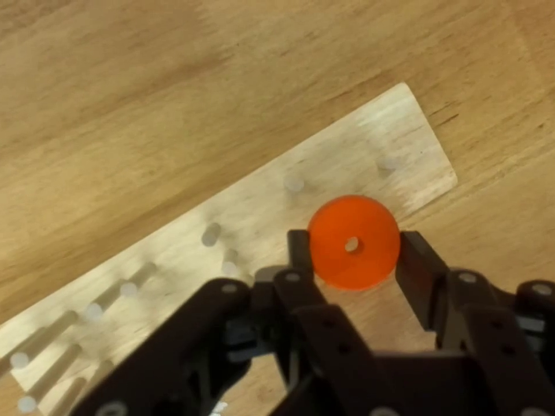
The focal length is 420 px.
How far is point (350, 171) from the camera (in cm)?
19.1
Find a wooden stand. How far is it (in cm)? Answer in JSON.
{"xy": [410, 144], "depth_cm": 19.2}
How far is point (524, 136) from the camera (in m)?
0.209
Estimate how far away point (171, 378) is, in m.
0.086
